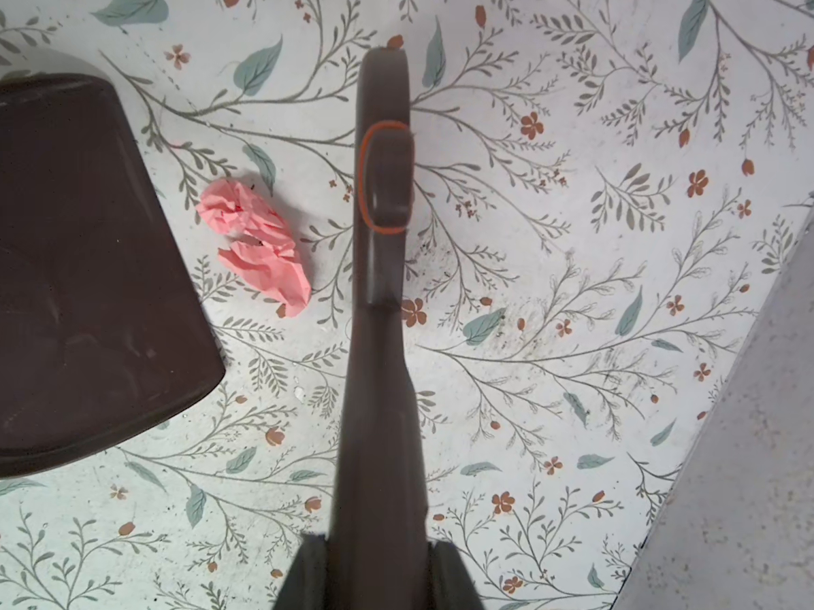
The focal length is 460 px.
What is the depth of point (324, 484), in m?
0.31
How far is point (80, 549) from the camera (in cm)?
28.9
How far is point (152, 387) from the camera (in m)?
0.26
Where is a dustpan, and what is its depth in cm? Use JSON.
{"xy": [0, 279], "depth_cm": 22.3}
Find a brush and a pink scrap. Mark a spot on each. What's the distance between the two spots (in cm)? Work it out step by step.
Brush: pixel (381, 335), depth ~ 13.7 cm
Pink scrap: pixel (256, 247), depth ~ 26.0 cm
Gap in the image plane ~ 8.1 cm
Depth gap = 26.0 - 13.7 = 12.3 cm
Distance = sqrt(gap in the image plane**2 + depth gap**2) = sqrt(8.1**2 + 12.3**2) = 14.7 cm
